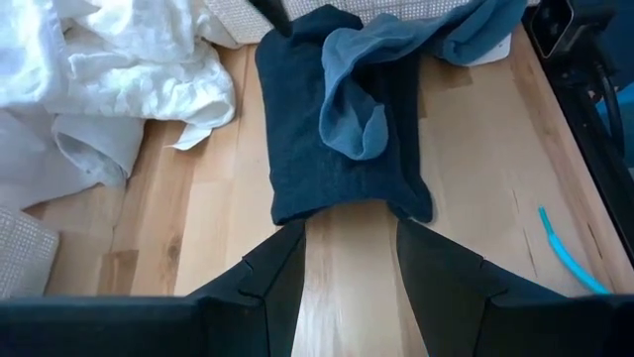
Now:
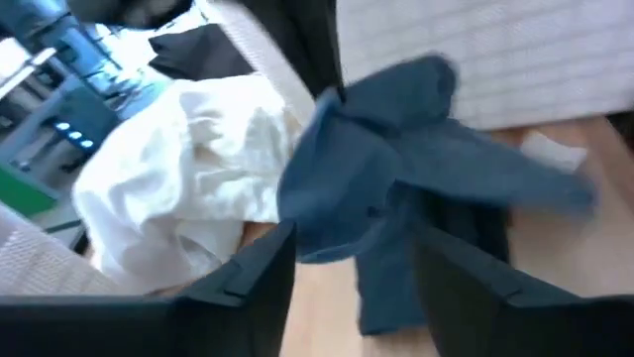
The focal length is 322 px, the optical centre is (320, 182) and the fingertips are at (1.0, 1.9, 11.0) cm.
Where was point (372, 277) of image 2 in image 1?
[285, 164]
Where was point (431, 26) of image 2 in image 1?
out of view
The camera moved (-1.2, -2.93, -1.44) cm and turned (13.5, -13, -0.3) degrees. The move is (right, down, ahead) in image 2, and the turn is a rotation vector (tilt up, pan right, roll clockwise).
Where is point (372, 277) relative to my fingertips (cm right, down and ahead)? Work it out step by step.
Match in image 1: (285, 164)
Lens distortion: small
Without the rotation = (285, 164) rotated by (-13.5, 13, 0.3) degrees = (359, 241)
Shift in y = 241 - 277 = -36 px
Pixels from centre = 241 - 182 = 59 px
Depth = (focal length * move down - pixels from centre * move ahead) / shift = (322 * (-2.93) - 59 * (-1.44)) / (-36) = (-943.46 - (-84.96)) / (-36) = -858.5 / (-36) = 23.8 cm
Right of the camera = (x - centre x) * depth / focal length = (372 - 320) * 23.8 / 322 = 3.8 cm
Down from the camera = (y - centre y) * depth / focal length = (277 - 182) * 23.8 / 322 = 7.0 cm
Offset = (right, down, depth) - fingertips = (3.8, 7.0, 23.8) - (1.0, 1.9, 11.0) = (2.8, 5.1, 12.8) cm
If I closed now, would that point be between the fingertips? no
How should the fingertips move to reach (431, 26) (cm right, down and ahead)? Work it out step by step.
Match in image 1: out of view, so can't triangulate
Estimated depth ≈ 25.6 cm
Right of the camera ≈ 9.0 cm
Down from the camera ≈ -12.6 cm
Offset = (right, down, depth) - fingertips = (9.0, -12.6, 25.6) - (1.0, 1.9, 11.0) = (8.0, -14.5, 14.6) cm
If I closed now, would that point be between the fingertips? no
